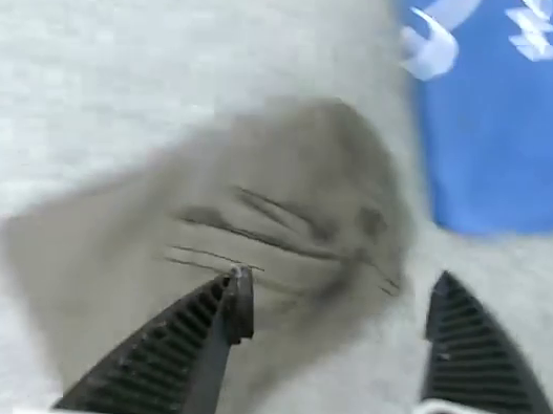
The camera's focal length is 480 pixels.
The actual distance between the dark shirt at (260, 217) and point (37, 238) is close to 4.2 in.
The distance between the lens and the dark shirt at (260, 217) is 9.4 in.
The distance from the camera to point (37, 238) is 8.8 in.
